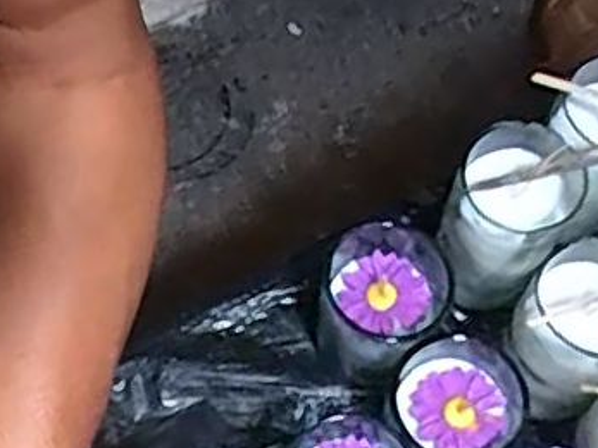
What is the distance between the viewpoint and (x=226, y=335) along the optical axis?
0.617 m

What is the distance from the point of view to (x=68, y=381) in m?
0.394

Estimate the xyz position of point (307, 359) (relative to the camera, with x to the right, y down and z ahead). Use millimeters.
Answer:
(5, 84, 610)

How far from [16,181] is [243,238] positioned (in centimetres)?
115.9

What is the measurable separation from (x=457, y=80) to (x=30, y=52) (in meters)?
1.252

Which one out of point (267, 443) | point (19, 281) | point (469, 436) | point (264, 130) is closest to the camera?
point (19, 281)

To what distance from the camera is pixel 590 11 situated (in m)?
1.339

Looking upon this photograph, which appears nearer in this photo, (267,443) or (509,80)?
(267,443)

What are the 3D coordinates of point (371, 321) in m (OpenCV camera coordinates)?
(0.041, 0.055, 0.557)

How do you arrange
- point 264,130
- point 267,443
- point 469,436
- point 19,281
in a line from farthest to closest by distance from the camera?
point 264,130 > point 267,443 > point 469,436 > point 19,281

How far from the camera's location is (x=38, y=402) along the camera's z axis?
38.7cm

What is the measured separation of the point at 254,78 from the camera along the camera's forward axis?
154.4 centimetres

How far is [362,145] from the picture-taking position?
4.954 ft

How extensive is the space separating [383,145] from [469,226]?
39.74 inches

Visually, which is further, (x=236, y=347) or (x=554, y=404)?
(x=236, y=347)

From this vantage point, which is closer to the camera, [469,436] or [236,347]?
[469,436]

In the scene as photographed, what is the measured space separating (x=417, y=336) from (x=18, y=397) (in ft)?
0.762

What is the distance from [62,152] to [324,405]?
0.273 meters

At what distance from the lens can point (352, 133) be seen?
1.514 meters

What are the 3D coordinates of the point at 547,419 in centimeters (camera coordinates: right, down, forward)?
(14.3, 11.3, 57.1)

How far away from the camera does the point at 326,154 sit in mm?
1536

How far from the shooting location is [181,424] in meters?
0.592

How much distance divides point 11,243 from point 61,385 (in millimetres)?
60
